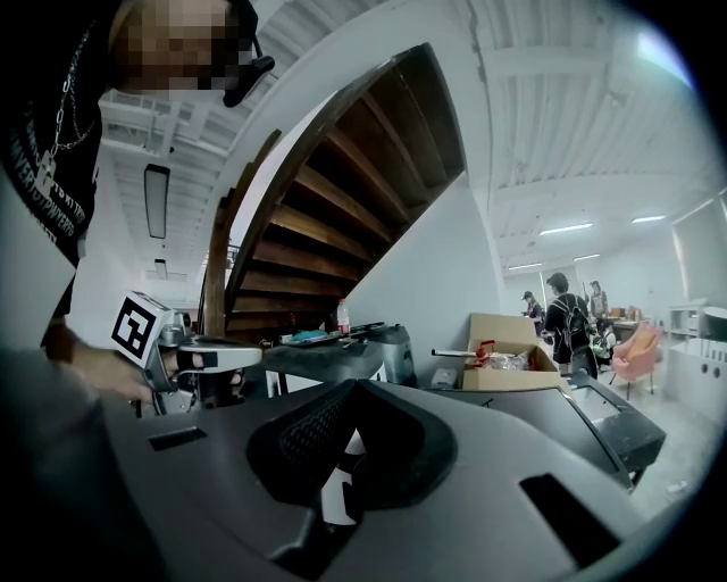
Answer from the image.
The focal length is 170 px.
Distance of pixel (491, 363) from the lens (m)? 0.777 m.
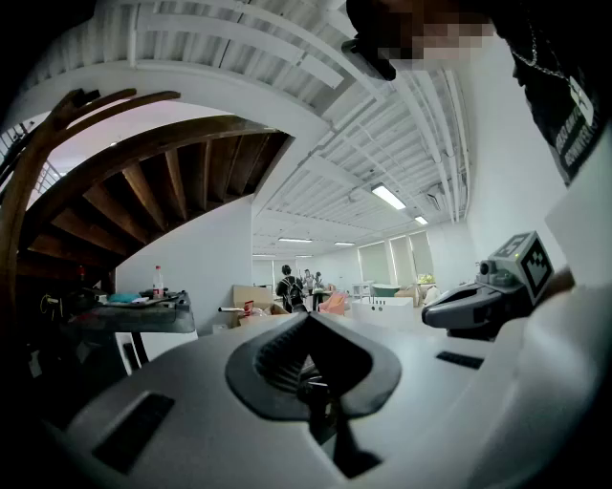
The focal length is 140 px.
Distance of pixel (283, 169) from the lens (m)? 1.511 m.
